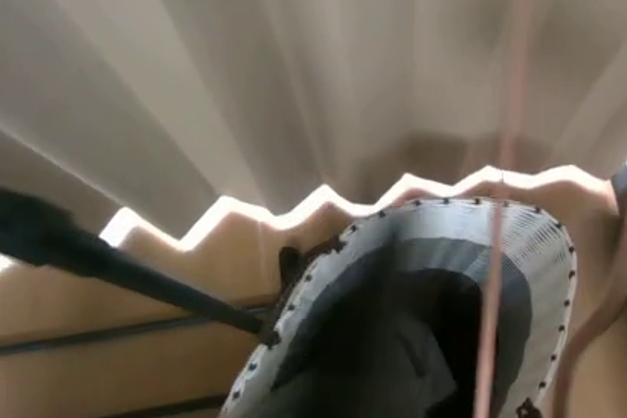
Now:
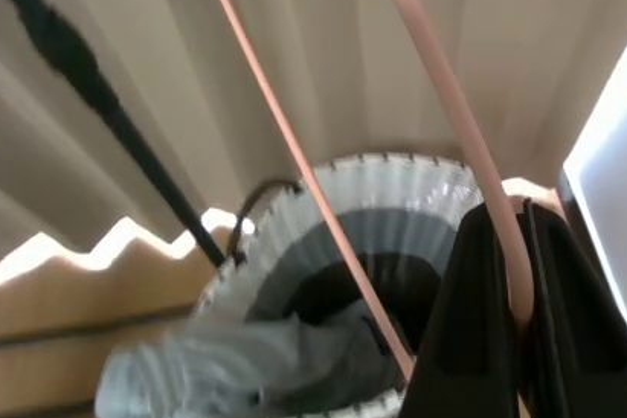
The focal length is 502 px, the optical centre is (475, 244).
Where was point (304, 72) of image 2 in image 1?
[342, 71]
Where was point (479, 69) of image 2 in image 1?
[555, 62]
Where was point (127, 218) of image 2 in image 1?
[126, 209]
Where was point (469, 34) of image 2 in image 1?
[552, 25]
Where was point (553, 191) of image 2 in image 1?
[607, 183]
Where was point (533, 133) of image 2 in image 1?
[599, 125]
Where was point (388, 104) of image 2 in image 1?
[438, 98]
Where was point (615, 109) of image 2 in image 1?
out of view
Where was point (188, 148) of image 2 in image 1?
[196, 152]
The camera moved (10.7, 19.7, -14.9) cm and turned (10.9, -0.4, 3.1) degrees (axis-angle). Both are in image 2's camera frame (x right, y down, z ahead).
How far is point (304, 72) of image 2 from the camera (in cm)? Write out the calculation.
Same point in image 1: (342, 71)
Lens distortion: small
Corrected for the turn = (342, 71) rotated by (-10.9, 0.4, -3.1) degrees = (345, 179)
Shift in y = 179 - 72 = 107 px
Pixels from centre = 179 - 244 = -65 px
Depth = (focal length * move down - pixels from centre * move ahead) / shift = (502 * 19.7 - (-65) * (-14.9)) / 107 = (9889.4 - 968.5) / 107 = 8920.9 / 107 = 83.4 cm
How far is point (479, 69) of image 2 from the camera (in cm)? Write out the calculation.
Same point in image 1: (555, 62)
Lens distortion: small
Corrected for the turn = (555, 62) rotated by (-10.9, 0.4, -3.1) degrees = (548, 160)
Shift in y = 160 - 69 = 91 px
Pixels from centre = 160 - 244 = -84 px
Depth = (focal length * move down - pixels from centre * move ahead) / shift = (502 * 19.7 - (-84) * (-14.9)) / 91 = (9889.4 - 1251.6) / 91 = 8637.8 / 91 = 94.9 cm
